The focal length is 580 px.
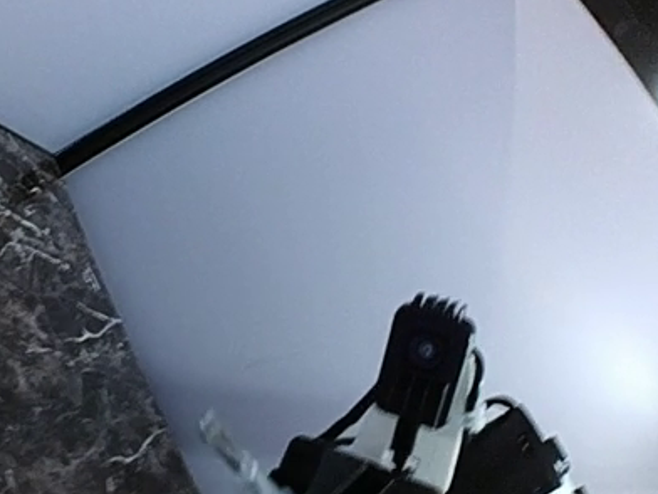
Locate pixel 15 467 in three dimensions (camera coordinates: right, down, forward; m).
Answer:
(-0.263, 0.191, 0.415)

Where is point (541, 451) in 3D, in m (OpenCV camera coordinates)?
(0.120, 0.110, 0.291)

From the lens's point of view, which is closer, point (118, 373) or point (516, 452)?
point (516, 452)

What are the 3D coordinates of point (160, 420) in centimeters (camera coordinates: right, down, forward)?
(-23.5, 24.7, 76.5)

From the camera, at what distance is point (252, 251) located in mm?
896

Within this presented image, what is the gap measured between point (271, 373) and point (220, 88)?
19.12 inches

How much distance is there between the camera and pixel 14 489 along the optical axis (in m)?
0.397

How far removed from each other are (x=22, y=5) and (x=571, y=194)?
2.717ft

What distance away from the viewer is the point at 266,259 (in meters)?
0.892

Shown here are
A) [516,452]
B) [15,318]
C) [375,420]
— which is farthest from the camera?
[15,318]

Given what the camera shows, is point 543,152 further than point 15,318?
Yes

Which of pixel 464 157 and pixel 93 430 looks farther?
pixel 464 157

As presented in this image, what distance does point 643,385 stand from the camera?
2.636 ft

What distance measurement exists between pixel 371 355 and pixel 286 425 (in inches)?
6.61

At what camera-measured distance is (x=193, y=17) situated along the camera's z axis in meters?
0.797

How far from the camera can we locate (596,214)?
857 mm

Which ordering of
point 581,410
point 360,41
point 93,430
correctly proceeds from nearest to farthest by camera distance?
1. point 93,430
2. point 581,410
3. point 360,41

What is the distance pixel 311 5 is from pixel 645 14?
8.219 ft

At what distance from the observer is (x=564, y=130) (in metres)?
0.886

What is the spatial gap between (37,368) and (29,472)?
131 millimetres

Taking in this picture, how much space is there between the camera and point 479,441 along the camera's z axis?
1.010 feet

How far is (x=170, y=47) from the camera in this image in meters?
0.835

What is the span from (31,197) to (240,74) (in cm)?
42.3
